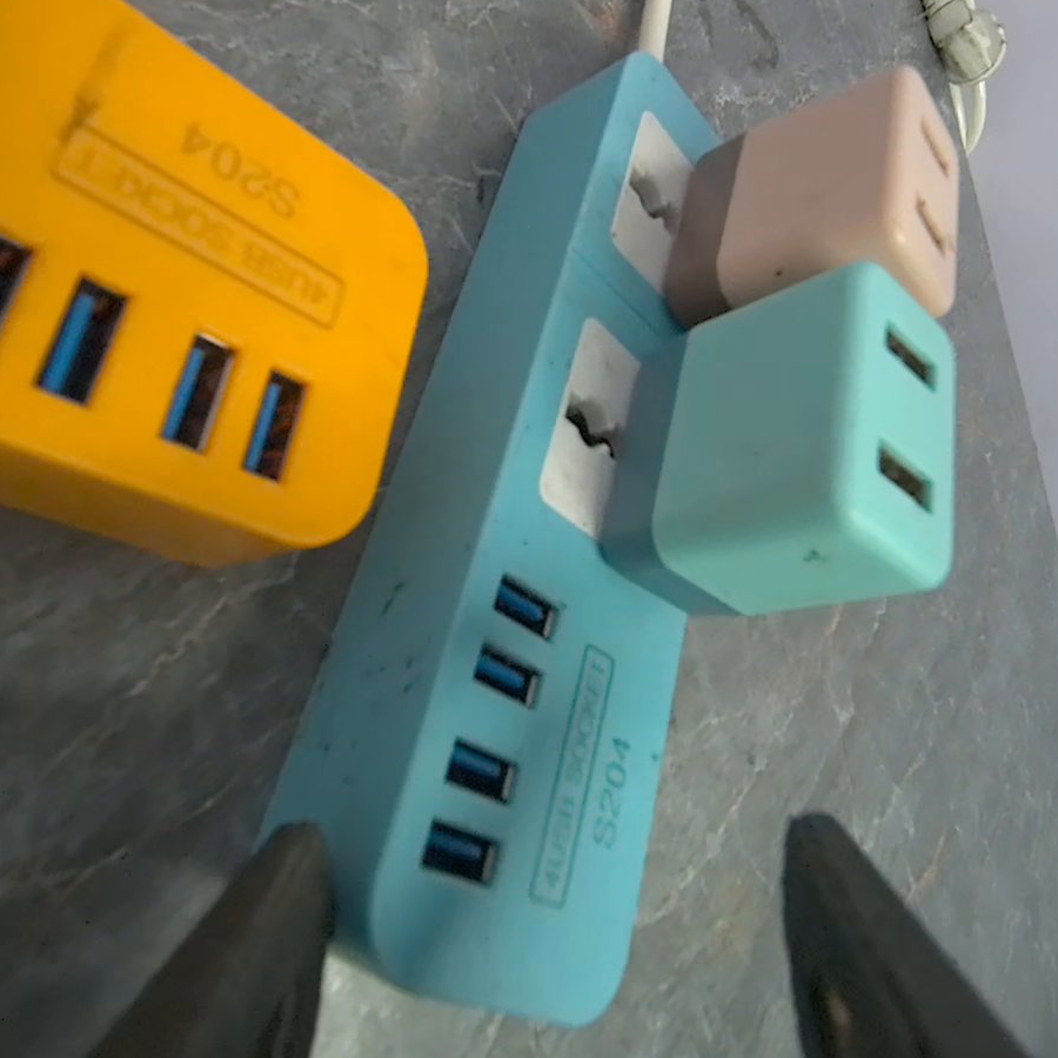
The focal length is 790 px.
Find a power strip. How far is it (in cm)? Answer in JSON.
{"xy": [484, 729], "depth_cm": 10.8}
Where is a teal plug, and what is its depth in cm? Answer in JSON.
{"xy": [782, 474], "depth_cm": 10.3}
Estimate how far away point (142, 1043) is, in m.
0.062
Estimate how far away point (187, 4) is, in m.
0.128
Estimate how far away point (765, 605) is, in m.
0.122
